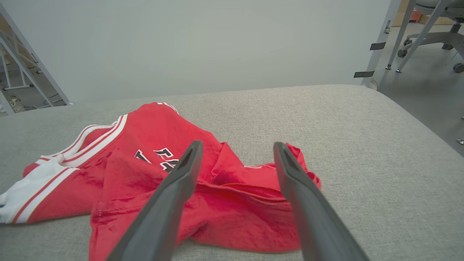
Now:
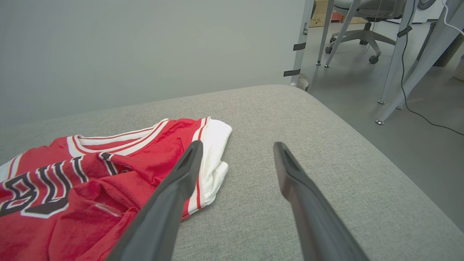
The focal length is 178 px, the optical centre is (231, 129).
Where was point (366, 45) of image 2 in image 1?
[450, 50]
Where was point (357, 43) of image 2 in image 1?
[439, 47]
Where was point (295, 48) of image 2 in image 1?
[372, 48]
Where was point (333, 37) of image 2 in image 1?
[409, 39]
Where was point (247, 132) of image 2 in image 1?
[324, 130]
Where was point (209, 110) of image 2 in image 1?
[281, 103]
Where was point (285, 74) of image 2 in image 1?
[355, 75]
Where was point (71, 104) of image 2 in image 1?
[148, 88]
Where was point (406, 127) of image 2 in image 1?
out of view
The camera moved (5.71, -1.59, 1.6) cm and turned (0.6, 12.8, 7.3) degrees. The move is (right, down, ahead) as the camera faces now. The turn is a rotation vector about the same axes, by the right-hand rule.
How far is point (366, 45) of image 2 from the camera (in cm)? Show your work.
Same point in image 1: (450, 50)
Lens distortion: too large to triangulate
Estimated depth ≈ 178.9 cm
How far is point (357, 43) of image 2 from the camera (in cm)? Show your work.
Same point in image 1: (439, 47)
Lens distortion: too large to triangulate
Estimated depth ≈ 184.9 cm
